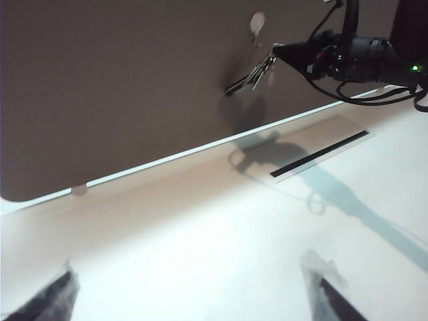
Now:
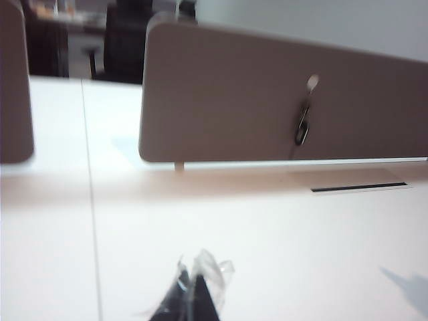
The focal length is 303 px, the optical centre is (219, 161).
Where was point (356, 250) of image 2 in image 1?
[347, 265]
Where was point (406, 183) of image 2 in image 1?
[367, 131]
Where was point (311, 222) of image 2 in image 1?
[285, 234]
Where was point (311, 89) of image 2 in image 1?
[255, 33]
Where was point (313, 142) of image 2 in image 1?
[264, 105]
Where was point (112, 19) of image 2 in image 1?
out of view
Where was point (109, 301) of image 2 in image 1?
out of view
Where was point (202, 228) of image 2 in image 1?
[135, 310]
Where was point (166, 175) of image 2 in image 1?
[59, 211]
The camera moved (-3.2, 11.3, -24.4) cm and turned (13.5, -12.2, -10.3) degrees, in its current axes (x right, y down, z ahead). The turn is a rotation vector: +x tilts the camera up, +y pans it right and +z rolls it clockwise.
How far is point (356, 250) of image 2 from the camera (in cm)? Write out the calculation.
Match in image 1: (347, 265)
Lens distortion: small
Without the rotation = (347, 265) rotated by (-13.5, 12.2, 10.3) degrees = (423, 410)
Parallax in y = 410 - 250 = 160 px
Pixels from centre = 410 - 161 = 249 px
Depth = (focal length * move down - pixels from centre * move ahead) / parallax = (303 * 11.3 - 249 * (-24.4)) / 160 = (3423.9 - (-6075.6)) / 160 = 9499.5 / 160 = 59.4 cm
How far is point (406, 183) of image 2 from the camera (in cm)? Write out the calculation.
Match in image 1: (367, 131)
Lens distortion: small
Without the rotation = (367, 131) rotated by (-13.5, 12.2, 10.3) degrees = (458, 242)
Parallax in y = 242 - 183 = 59 px
Pixels from centre = 242 - 161 = 81 px
Depth = (focal length * move down - pixels from centre * move ahead) / parallax = (303 * 11.3 - 81 * (-24.4)) / 59 = (3423.9 - (-1976.4)) / 59 = 5400.3 / 59 = 91.5 cm
